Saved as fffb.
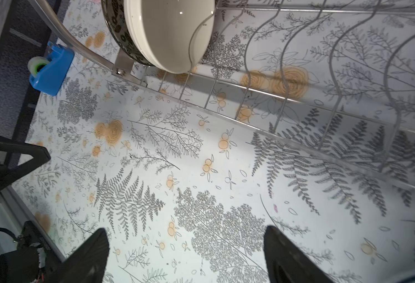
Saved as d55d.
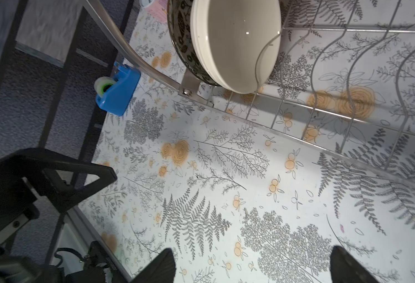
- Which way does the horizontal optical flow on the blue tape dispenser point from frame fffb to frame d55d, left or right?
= right
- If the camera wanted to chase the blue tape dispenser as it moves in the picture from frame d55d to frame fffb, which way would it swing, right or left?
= left
